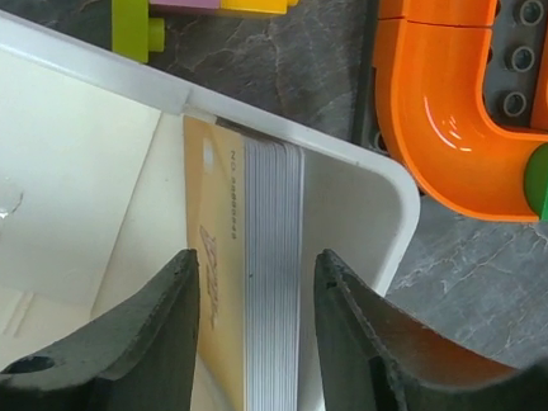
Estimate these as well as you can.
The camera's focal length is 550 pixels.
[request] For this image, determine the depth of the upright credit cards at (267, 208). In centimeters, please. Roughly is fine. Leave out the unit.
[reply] 13
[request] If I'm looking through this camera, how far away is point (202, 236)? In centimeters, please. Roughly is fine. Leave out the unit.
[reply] 16
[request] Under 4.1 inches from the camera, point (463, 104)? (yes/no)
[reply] No
